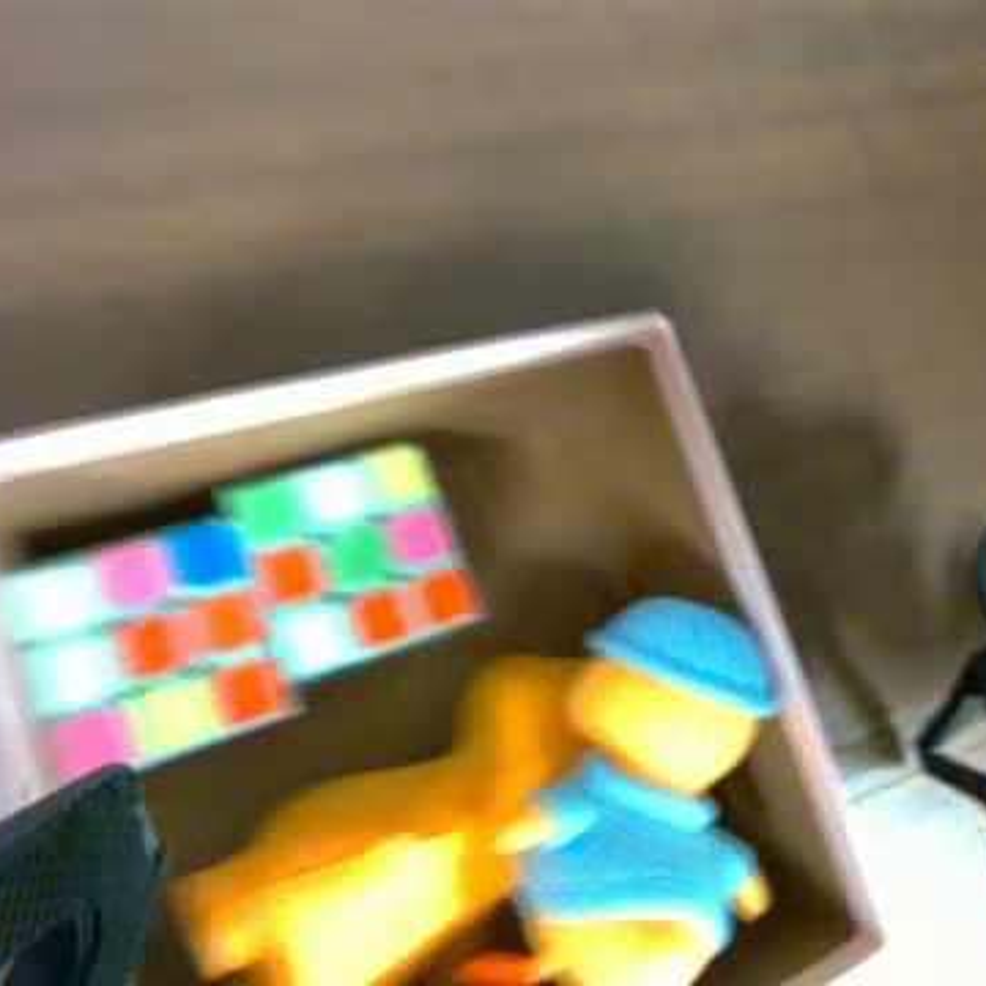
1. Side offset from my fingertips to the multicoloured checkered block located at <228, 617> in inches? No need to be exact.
left by 4 inches
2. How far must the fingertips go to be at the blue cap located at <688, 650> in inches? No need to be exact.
6 inches
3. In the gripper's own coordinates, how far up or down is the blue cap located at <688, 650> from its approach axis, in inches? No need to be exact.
down by 3 inches
